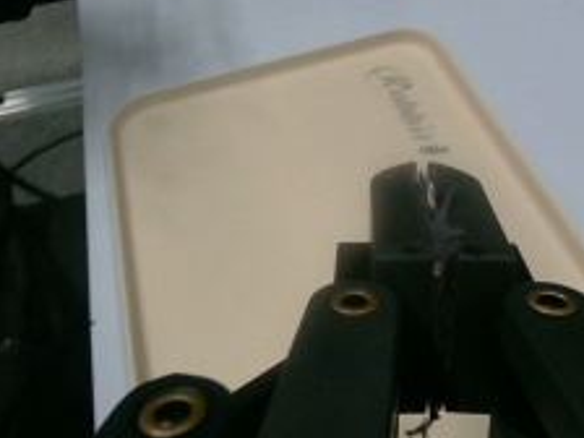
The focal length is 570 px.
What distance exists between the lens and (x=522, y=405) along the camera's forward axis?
71 mm

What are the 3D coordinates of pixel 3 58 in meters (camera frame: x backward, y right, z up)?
(-1.566, -0.750, 0.425)

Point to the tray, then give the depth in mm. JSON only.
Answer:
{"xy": [243, 199], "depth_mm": 385}

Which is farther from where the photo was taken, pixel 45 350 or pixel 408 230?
pixel 45 350

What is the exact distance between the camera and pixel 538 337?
65 millimetres

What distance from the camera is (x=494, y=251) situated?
3.11 inches

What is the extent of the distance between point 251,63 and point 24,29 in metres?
1.436

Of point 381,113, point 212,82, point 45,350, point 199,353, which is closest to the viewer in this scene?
point 199,353

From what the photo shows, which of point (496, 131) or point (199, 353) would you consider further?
point (496, 131)

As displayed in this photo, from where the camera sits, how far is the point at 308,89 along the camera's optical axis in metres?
0.438

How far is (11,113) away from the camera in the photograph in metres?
1.436

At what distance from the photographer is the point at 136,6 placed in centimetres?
53.5

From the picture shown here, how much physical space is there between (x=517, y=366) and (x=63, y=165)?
1.374 meters

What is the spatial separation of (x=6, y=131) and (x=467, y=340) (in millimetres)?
1520

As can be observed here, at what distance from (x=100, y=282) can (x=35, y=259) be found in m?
0.092

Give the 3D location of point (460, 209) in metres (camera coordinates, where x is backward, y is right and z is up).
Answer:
(-0.093, 0.028, 0.002)

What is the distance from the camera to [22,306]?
38.4 cm

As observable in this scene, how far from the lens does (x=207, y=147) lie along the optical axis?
41.6cm
